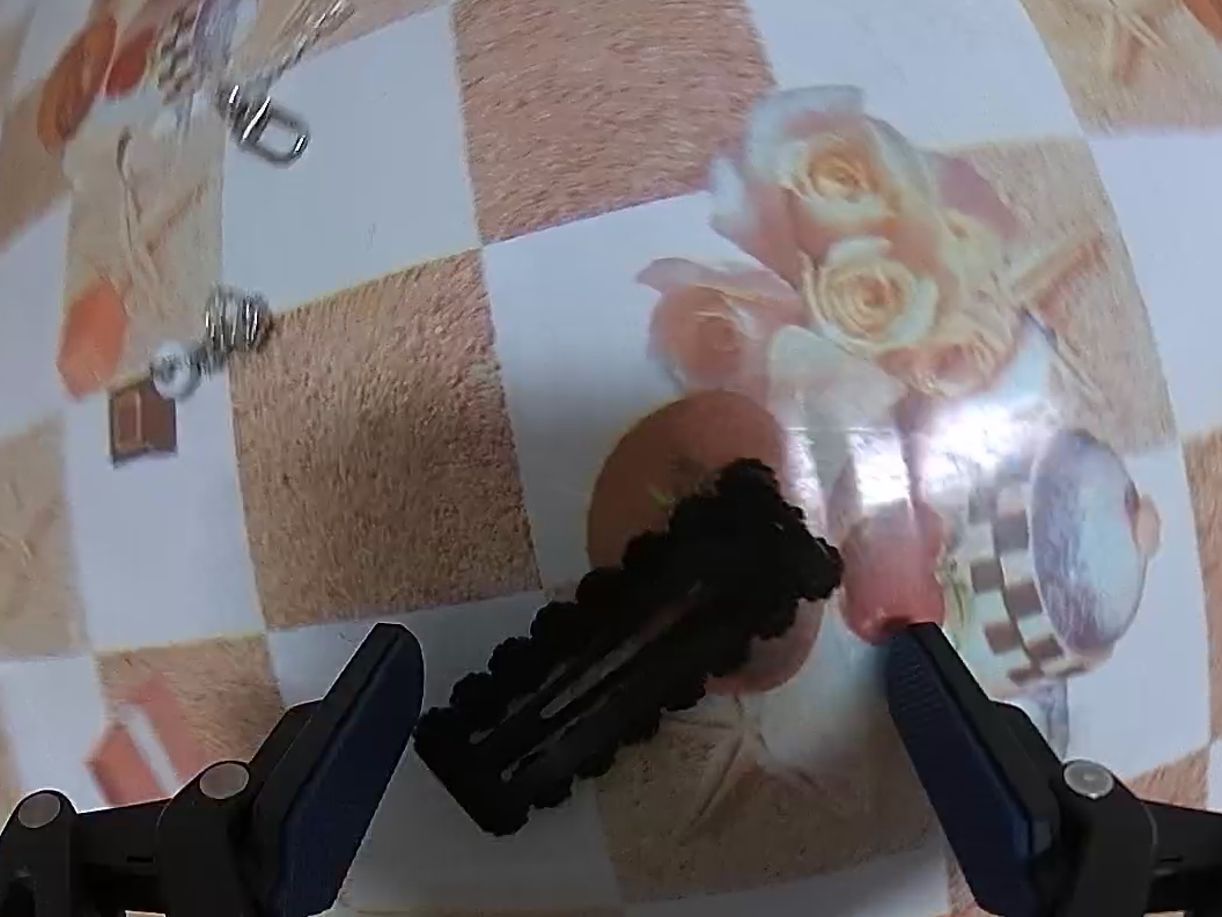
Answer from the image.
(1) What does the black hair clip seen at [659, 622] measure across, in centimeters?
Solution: I'd say 2.7 centimeters.
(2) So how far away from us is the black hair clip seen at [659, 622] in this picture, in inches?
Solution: It's 4.6 inches away.
